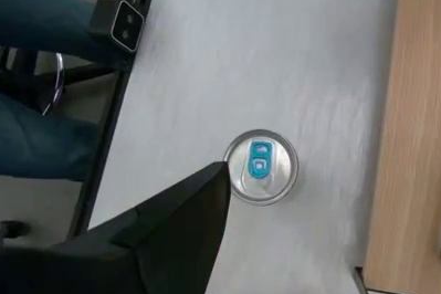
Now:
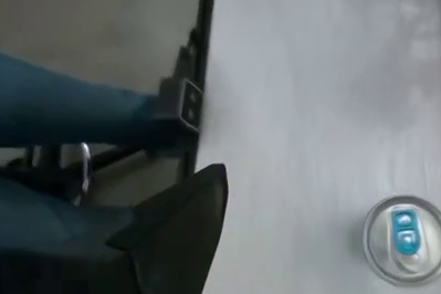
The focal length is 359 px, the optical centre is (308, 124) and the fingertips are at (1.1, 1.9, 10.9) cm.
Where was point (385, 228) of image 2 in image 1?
[244, 154]
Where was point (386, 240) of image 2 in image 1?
[242, 164]
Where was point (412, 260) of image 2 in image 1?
[260, 183]
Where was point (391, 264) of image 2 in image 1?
[244, 185]
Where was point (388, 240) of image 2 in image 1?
[244, 165]
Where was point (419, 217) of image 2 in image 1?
[274, 148]
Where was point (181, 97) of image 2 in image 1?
[115, 16]
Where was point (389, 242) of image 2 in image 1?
[245, 167]
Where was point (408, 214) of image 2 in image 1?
[265, 146]
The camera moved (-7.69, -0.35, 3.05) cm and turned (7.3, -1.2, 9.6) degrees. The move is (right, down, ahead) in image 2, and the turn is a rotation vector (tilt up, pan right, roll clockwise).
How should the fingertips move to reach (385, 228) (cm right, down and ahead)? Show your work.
Same point in image 1: (244, 154)
Lens distortion: small
With the camera's turn undone = (244, 154) rotated by (-7.3, 1.2, -9.6) degrees = (260, 210)
Parallax in x = 260 - 385 = -125 px
Pixels from centre = 260 - 308 = -48 px
Depth = (focal length * move right - pixels from centre * move ahead) / parallax = (359 * (-7.69) - (-48) * 3.05) / (-125) = (-2760.71 - (-146.4)) / (-125) = -2614.31 / (-125) = 20.9 cm
Right of the camera = (x - centre x) * depth / focal length = (385 - 308) * 20.9 / 359 = 4.5 cm
Down from the camera = (y - centre y) * depth / focal length = (228 - 124) * 20.9 / 359 = 6.1 cm
From the fingertips = (right, down, depth) - fingertips = (4.5, 6.1, 20.9) - (1.1, 1.9, 10.9) = (3.4, 4.2, 10.0) cm
If I closed now, would that point be between the fingertips? no
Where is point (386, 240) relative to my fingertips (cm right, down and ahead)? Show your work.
Same point in image 1: (242, 164)
Lens distortion: small
With the camera's turn undone = (242, 164) rotated by (-7.3, 1.2, -9.6) degrees = (260, 221)
Parallax in x = 260 - 386 = -126 px
Pixels from centre = 260 - 308 = -48 px
Depth = (focal length * move right - pixels from centre * move ahead) / parallax = (359 * (-7.69) - (-48) * 3.05) / (-126) = (-2760.71 - (-146.4)) / (-126) = -2614.31 / (-126) = 20.7 cm
Right of the camera = (x - centre x) * depth / focal length = (386 - 308) * 20.7 / 359 = 4.5 cm
Down from the camera = (y - centre y) * depth / focal length = (240 - 124) * 20.7 / 359 = 6.7 cm
From the fingertips = (right, down, depth) - fingertips = (4.5, 6.7, 20.7) - (1.1, 1.9, 10.9) = (3.4, 4.8, 9.8) cm
If I closed now, would that point be between the fingertips? no
